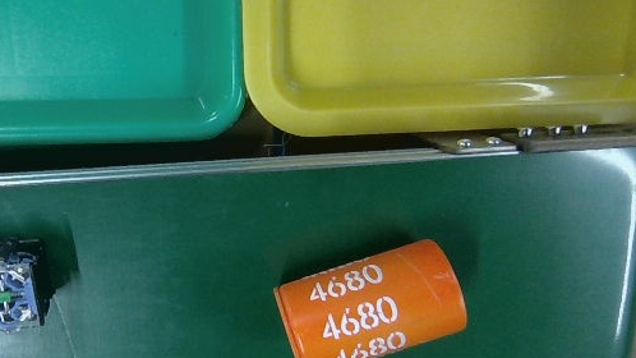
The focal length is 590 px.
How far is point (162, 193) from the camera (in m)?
0.280
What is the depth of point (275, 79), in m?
0.310
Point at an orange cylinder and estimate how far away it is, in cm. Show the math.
Pixel: (368, 308)
Endpoints: (287, 335), (457, 280)
Apparent size = sqrt((457 - 287)**2 + (335 - 280)**2) = 179 px
True size ~ 8.2 cm
Depth = focal length * true size / apparent size = 590 * 8.2 / 179 = 27.0 cm
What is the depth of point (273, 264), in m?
0.294
